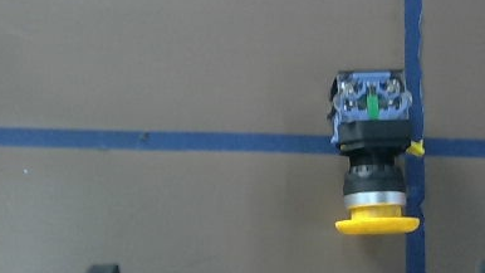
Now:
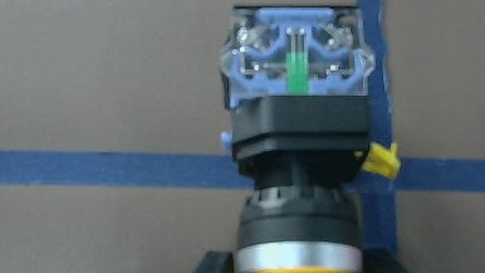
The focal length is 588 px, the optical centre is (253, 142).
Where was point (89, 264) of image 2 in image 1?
[257, 195]
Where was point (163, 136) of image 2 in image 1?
[294, 124]
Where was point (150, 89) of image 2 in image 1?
[285, 97]
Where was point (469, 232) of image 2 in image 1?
[464, 180]
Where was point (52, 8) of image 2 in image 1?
[225, 47]
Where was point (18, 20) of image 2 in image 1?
[206, 54]
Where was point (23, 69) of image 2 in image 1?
[212, 84]
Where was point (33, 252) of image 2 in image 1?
[226, 188]
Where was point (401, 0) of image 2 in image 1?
[431, 43]
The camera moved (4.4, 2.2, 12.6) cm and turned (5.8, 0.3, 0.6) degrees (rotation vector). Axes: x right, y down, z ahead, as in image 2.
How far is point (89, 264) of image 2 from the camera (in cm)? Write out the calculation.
Same point in image 1: (257, 195)
Lens distortion: small
Corrected for the turn = (257, 195) rotated by (-5.8, -0.3, -0.6) degrees = (255, 256)
Disparity in x = 255 - 89 = 166 px
Pixels from centre = 255 - 253 = 2 px
Depth = (focal length * move right - pixels from centre * move ahead) / disparity = (588 * 4.4 - 2 * 12.6) / 166 = (2587.2 - 25.2) / 166 = 2562 / 166 = 15.4 cm
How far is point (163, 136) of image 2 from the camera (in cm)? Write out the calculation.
Same point in image 1: (294, 124)
Lens distortion: small
Corrected for the turn = (294, 124) rotated by (-5.8, -0.3, -0.6) degrees = (291, 183)
Disparity in x = 291 - 163 = 128 px
Pixels from centre = 291 - 253 = 38 px
Depth = (focal length * move right - pixels from centre * move ahead) / disparity = (588 * 4.4 - 38 * 12.6) / 128 = (2587.2 - 478.8) / 128 = 2108.4 / 128 = 16.5 cm
